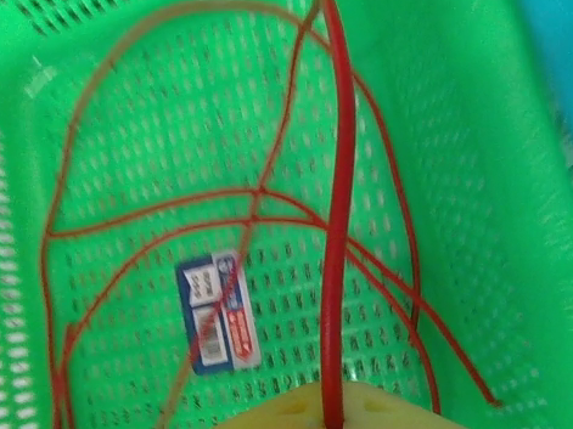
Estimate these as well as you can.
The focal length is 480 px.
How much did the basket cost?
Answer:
Can't tell from the photo.
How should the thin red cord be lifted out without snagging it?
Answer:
Grip it near a free end and pull it up slowly so that it doesn't catch or tangle.
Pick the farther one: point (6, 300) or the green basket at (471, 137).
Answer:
point (6, 300)
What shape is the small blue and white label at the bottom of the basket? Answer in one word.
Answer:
Rectangular
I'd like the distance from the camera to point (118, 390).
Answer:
0.238 m
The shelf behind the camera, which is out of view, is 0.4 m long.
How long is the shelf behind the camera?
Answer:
The shelf behind the camera is 0.4 m long.
